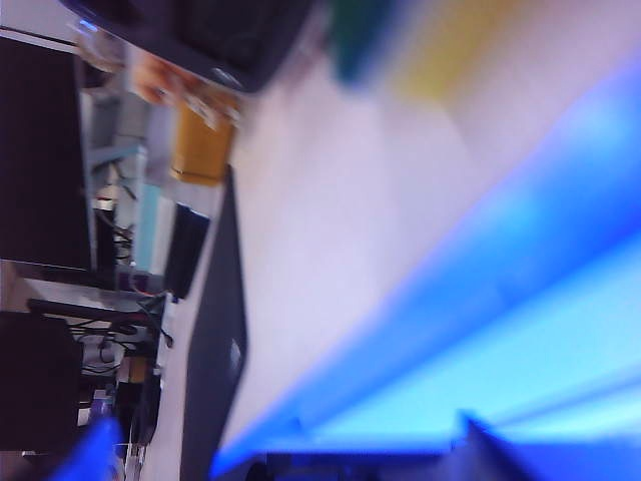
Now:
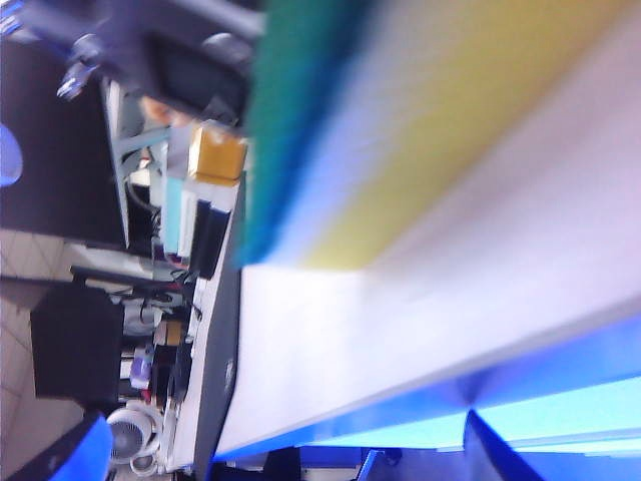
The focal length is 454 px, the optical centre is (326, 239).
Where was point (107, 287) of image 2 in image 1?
[67, 319]
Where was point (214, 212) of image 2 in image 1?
[195, 216]
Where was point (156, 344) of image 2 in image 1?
[118, 381]
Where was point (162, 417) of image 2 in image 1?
[124, 465]
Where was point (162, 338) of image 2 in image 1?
[125, 374]
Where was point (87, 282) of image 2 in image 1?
[46, 314]
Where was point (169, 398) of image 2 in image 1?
[131, 444]
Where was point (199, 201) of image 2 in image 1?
[178, 206]
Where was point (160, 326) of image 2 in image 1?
[123, 362]
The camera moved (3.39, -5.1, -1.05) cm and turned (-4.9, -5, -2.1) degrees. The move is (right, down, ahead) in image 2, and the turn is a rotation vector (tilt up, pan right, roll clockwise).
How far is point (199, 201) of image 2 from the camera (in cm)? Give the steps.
In image 1: (178, 206)
Lens distortion: small
Without the rotation = (178, 206) rotated by (4.9, 5, 2.1) degrees = (221, 163)
Disparity in y = 163 − 201 = -38 px
Pixels from centre = 163 − 239 = -76 px
Depth = (focal length × move down − pixels from centre × move ahead) / disparity = (454 × (-5.1) − (-76) × (-1.05)) / (-38) = (-2315.4 − 79.8) / (-38) = -2395.2 / (-38) = 63.0 cm
